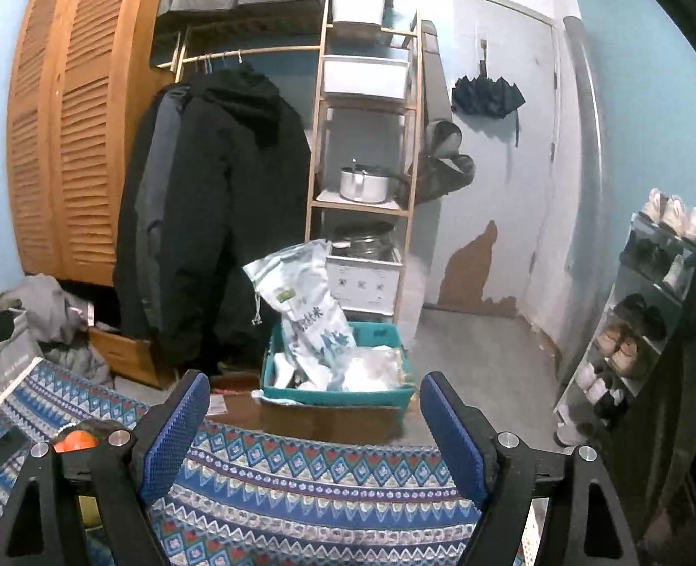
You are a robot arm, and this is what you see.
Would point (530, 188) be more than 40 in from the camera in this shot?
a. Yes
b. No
a

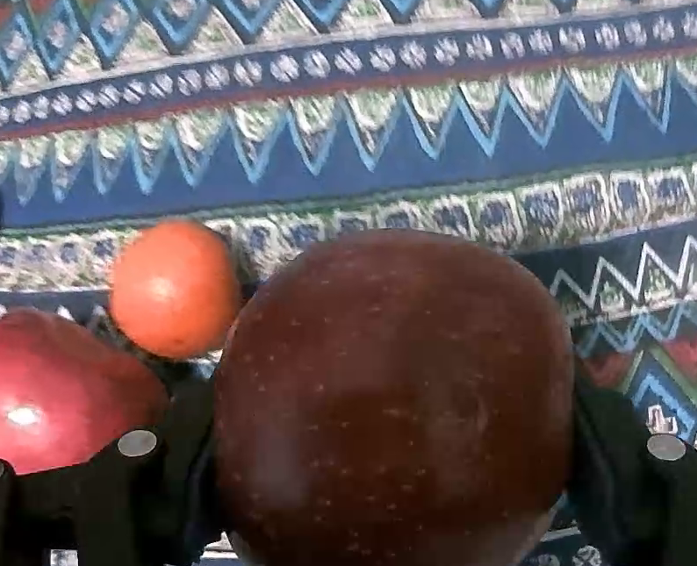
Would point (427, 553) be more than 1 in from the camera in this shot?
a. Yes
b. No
a

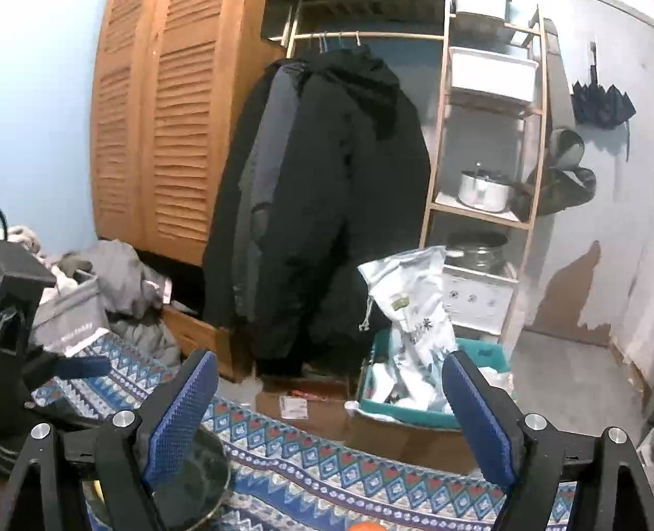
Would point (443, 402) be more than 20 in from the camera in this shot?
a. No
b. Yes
b

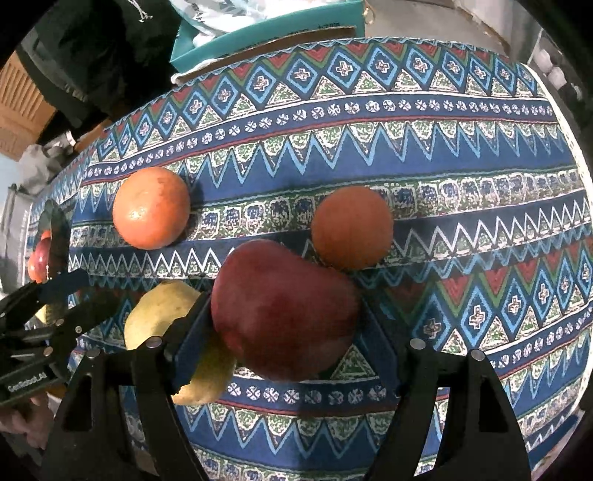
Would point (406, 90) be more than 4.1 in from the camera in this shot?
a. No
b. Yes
b

